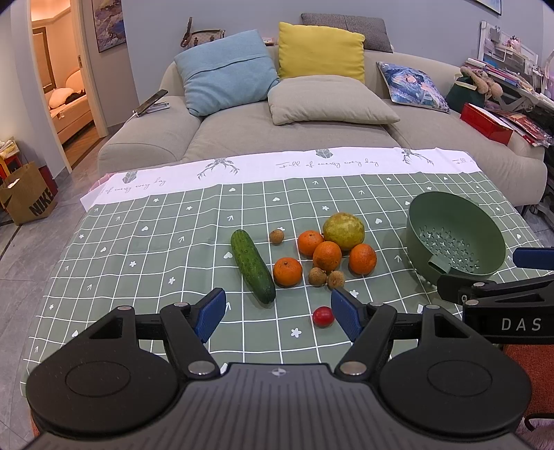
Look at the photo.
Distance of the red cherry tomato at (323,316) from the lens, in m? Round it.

0.32 metres

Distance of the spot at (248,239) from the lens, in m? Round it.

0.42 metres

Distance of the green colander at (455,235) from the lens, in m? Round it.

0.42 metres

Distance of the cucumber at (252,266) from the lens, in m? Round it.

0.37 metres

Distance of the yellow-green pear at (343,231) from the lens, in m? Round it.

0.39 metres

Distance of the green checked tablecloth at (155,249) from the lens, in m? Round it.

0.45 metres

